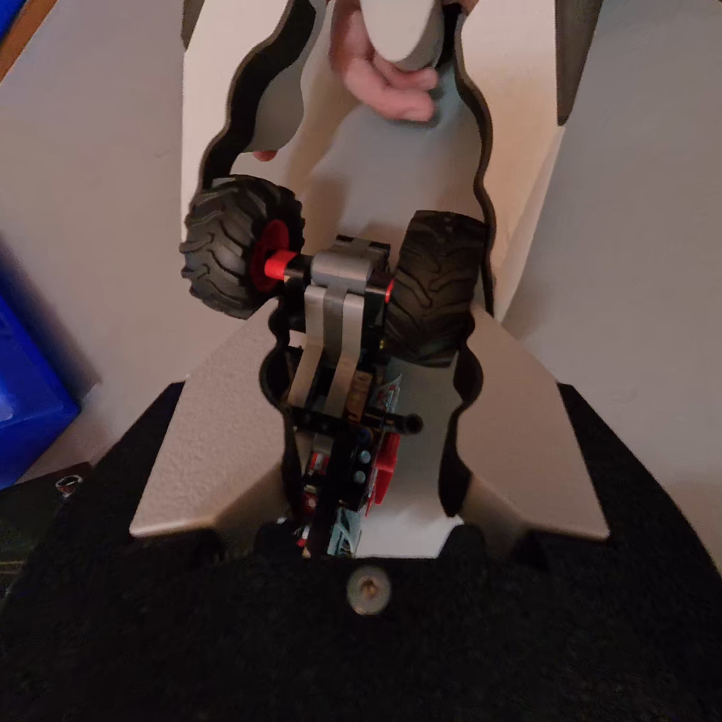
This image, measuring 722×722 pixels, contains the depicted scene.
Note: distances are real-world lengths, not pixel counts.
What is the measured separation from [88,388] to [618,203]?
0.350 metres

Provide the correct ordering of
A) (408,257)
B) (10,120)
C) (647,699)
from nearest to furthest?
1. (647,699)
2. (408,257)
3. (10,120)

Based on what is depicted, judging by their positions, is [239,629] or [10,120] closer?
[239,629]

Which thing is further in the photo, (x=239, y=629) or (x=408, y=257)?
(x=408, y=257)

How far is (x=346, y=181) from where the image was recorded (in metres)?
0.211

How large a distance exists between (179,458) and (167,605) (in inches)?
1.13

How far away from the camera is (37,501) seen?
0.231m

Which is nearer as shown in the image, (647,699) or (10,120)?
(647,699)

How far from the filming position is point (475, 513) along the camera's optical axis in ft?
0.234

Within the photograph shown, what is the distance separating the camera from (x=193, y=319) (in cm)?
24.3

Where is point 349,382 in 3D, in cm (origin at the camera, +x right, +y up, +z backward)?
(-0.4, -0.7, -14.8)

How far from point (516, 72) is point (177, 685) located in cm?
14.5

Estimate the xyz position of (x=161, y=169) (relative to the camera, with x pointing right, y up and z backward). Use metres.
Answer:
(-0.133, 0.131, -0.242)

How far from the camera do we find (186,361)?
246mm

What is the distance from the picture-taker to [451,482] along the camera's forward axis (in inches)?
3.04

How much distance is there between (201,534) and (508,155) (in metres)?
0.122

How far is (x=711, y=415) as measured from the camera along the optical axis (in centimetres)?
17.3

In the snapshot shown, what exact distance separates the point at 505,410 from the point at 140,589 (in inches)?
2.92

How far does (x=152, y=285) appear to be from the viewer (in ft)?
0.818

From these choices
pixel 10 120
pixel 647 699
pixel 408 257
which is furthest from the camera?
pixel 10 120

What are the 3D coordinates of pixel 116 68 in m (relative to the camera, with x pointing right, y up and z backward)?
(-0.169, 0.204, -0.246)

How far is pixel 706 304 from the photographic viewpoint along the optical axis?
6.68 inches
